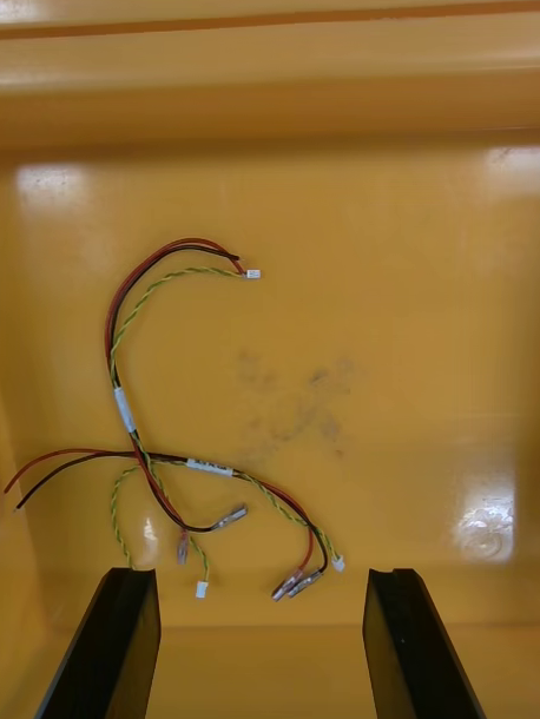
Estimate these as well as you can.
what depth is the point at (160,428) at
[centimetres] Format: JSON
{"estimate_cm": 23.6}

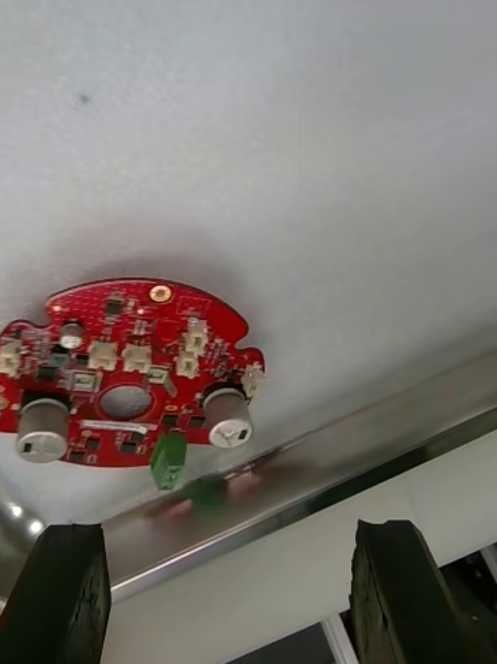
what depth is the point at (354,358) at
[centimetres] Format: JSON
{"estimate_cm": 22.0}

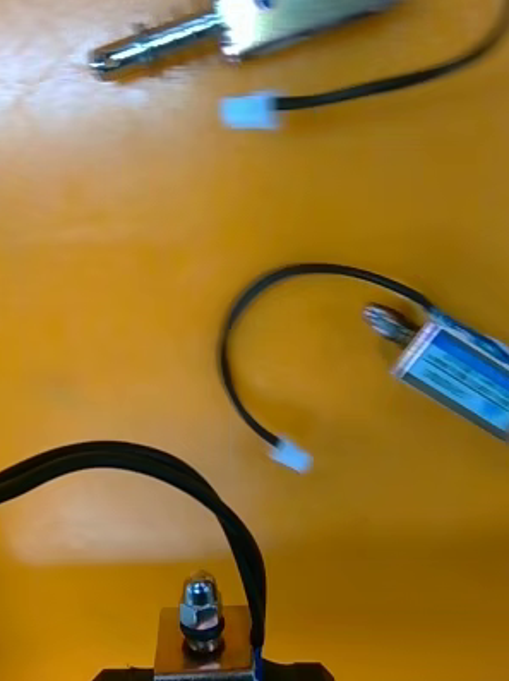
what depth is the point at (479,124) at
[centimetres] Format: JSON
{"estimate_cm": 13.0}

